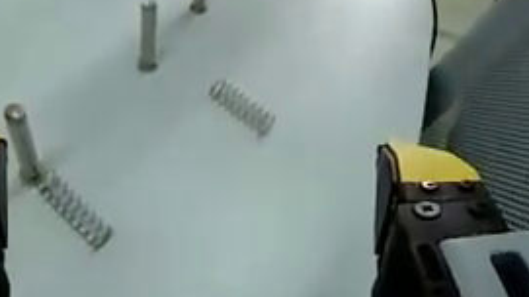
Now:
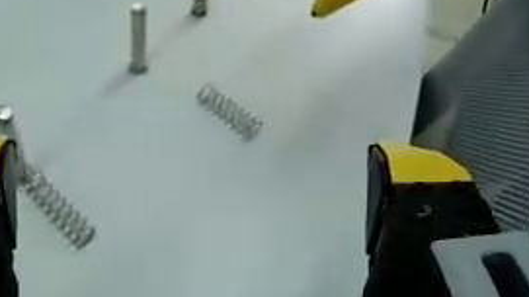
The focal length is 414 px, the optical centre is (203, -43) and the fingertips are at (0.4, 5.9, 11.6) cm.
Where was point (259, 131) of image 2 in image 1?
[272, 126]
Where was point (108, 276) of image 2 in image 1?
[120, 274]
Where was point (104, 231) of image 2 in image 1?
[120, 230]
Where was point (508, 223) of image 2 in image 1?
[517, 217]
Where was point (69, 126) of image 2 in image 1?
[80, 123]
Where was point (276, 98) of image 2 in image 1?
[288, 92]
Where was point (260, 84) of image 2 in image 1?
[272, 78]
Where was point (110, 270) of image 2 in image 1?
[123, 268]
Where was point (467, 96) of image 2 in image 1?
[472, 91]
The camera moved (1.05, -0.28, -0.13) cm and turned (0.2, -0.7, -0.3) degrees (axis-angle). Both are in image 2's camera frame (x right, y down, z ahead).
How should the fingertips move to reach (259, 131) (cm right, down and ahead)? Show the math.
Match in image 1: (272, 126)
Lens distortion: too large to triangulate
Depth by eye ≈ 26.9 cm
Right of the camera ≈ 3.9 cm
Down from the camera ≈ 12.1 cm
Offset = (right, down, depth) - fingertips = (3.9, 12.1, 26.9) - (0.4, 5.9, 11.6) = (3.5, 6.2, 15.3) cm
Is that point where the fingertips would close? no
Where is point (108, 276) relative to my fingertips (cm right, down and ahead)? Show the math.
Match in image 1: (120, 274)
Lens distortion: too large to triangulate
Depth by eye ≈ 16.1 cm
Right of the camera ≈ -4.8 cm
Down from the camera ≈ 16.2 cm
Offset = (right, down, depth) - fingertips = (-4.8, 16.2, 16.1) - (0.4, 5.9, 11.6) = (-5.2, 10.3, 4.5) cm
Is that point where the fingertips would close? no
